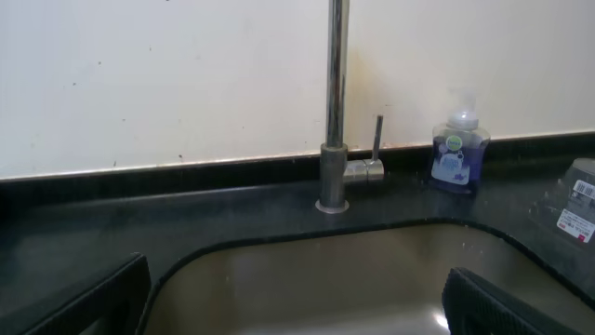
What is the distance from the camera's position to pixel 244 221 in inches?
16.11

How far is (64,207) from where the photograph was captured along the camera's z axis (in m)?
0.47

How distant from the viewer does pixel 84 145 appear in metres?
0.46

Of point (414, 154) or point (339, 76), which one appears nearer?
point (339, 76)

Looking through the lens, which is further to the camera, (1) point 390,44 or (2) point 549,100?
(2) point 549,100

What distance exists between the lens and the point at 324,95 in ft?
1.57

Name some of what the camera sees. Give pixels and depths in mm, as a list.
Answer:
- soap bottle (460, 157): 458 mm
- pale wall (168, 74): 432 mm

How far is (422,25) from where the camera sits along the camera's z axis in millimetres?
462

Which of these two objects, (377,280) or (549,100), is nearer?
(377,280)

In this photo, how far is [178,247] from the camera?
1.204 ft

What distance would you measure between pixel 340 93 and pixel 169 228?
28.3cm

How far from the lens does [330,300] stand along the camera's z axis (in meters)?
0.37

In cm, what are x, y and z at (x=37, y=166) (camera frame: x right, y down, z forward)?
(-39.3, -0.7, 45.9)

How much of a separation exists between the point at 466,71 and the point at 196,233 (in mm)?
490

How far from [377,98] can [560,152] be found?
0.38 metres

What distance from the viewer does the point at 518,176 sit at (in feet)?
1.66

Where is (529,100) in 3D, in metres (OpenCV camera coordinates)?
(0.419, -0.125, 0.542)

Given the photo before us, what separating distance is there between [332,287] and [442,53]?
39.7cm
